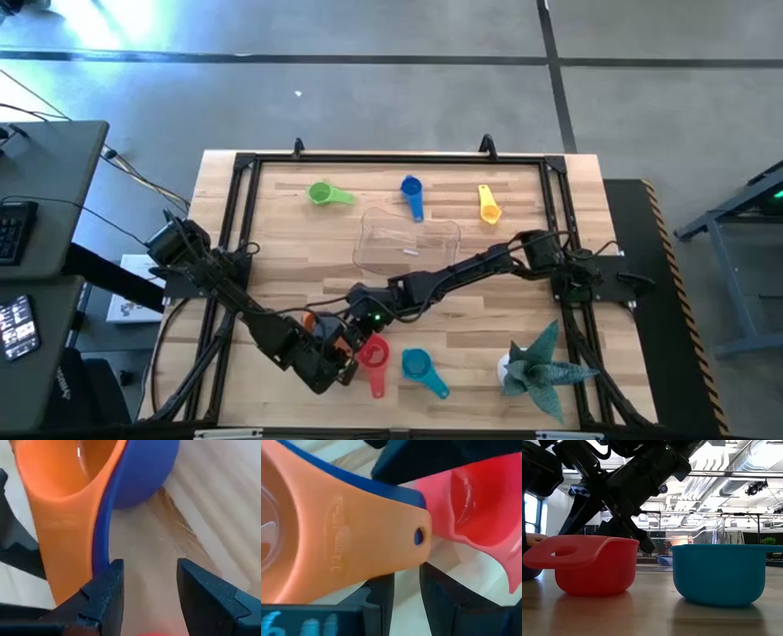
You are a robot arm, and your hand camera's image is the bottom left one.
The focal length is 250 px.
how much sideways and how much vertical for the gripper to target the handles at column 81, row 552

1.3in to the left; 0.3in up

how much sideways and how much vertical for the gripper to target the blue-purple cup at column 152, row 442

0.0in to the left; 2.1in up

how much sideways and how much vertical for the gripper to target the orange cup at column 72, row 450

1.9in to the left; 1.8in up

What's the camera depth reading for the handles at column 81, row 552?

about 4.3in

How far ahead along the tool axis is the blue-purple cup at column 152, row 442 from the TCP?

about 0.8in

